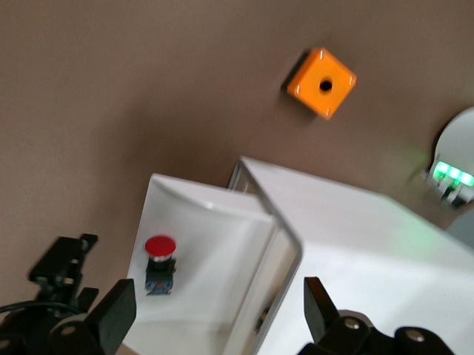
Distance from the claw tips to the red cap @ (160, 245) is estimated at 23 cm.
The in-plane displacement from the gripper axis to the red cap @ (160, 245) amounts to 9 cm to the left and 5 cm down.
